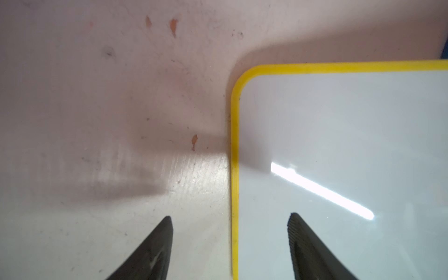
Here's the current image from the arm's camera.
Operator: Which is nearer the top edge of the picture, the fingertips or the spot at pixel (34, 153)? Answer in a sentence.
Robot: The spot at pixel (34, 153) is nearer the top of the picture than the fingertips.
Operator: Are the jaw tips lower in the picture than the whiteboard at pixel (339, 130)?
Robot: Yes.
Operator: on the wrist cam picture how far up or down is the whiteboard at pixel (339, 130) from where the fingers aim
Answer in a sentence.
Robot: The up/down move of the end effector in its own frame that lines it up with the whiteboard is 1.1 in up.
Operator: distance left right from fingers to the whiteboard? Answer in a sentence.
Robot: Lining my fingers up with the whiteboard takes a sideways move of 4.1 in to the right.
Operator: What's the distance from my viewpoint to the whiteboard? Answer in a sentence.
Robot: In camera coordinates, the whiteboard has a depth of 5.6 in.
